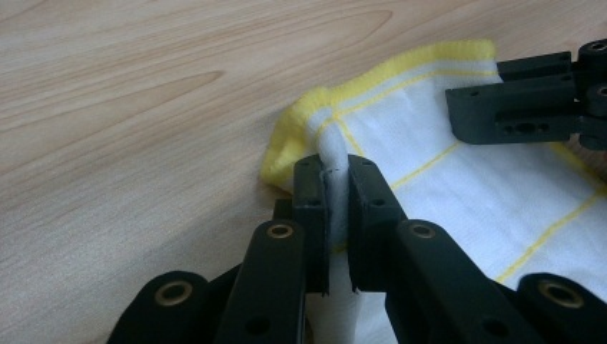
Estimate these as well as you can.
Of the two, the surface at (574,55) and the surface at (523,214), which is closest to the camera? The surface at (523,214)
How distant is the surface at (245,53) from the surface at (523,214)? 12.1 cm
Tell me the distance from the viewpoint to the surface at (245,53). 13.1 cm
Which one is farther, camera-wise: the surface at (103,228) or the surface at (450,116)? The surface at (450,116)
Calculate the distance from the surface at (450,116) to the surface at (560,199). 5.0 cm
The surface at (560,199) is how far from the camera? 11.1 cm
